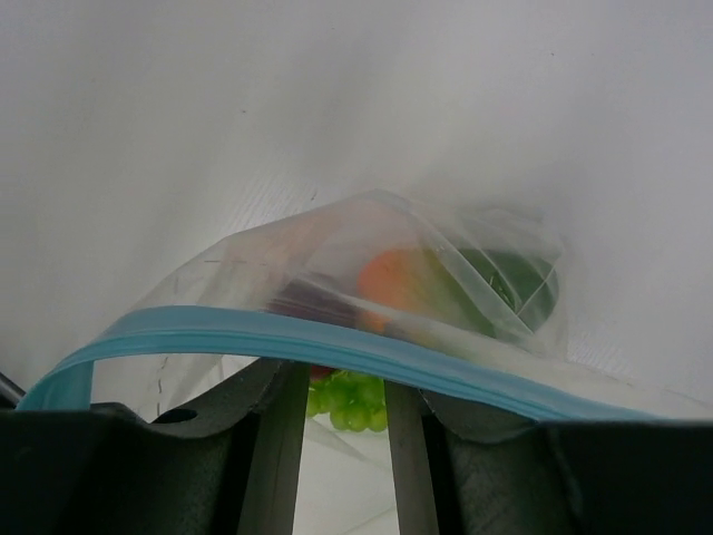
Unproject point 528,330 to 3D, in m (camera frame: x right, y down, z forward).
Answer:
(0.114, 0.039, 0.288)

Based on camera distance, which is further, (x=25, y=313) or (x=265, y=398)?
(x=25, y=313)

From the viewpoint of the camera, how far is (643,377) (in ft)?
0.902

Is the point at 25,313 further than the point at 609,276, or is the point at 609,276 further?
the point at 25,313

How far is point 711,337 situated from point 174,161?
15.35 inches

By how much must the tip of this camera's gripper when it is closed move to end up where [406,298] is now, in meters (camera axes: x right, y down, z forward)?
(0.039, -0.001, 0.165)

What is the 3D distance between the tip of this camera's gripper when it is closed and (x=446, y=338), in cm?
16.3

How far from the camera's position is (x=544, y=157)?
0.932 feet

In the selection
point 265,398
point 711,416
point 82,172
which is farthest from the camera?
point 82,172

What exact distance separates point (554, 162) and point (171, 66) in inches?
11.54

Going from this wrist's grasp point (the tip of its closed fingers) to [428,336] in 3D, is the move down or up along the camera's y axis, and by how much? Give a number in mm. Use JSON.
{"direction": "down", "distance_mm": 24}

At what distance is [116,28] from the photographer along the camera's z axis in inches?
13.66

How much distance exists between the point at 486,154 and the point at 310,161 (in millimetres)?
123

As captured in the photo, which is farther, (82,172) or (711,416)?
(82,172)

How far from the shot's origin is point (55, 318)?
0.367m

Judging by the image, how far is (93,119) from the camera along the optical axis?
35.3 cm

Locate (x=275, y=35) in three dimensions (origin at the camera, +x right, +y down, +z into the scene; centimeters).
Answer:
(-6.0, -17.4, 32.0)

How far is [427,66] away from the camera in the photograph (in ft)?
0.978

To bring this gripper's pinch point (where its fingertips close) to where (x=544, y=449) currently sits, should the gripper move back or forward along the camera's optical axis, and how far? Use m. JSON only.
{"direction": "back", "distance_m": 0.115}

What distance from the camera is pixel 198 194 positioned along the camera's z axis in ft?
1.101

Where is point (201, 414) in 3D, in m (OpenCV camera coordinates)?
(-0.026, 0.024, 0.074)

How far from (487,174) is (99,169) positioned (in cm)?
30.4

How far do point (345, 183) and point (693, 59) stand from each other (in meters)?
0.229

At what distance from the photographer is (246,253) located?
331 millimetres

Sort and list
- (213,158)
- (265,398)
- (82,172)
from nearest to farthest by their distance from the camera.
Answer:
(265,398), (213,158), (82,172)

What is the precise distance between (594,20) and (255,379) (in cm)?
31.2

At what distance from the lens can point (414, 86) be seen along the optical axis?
300 millimetres
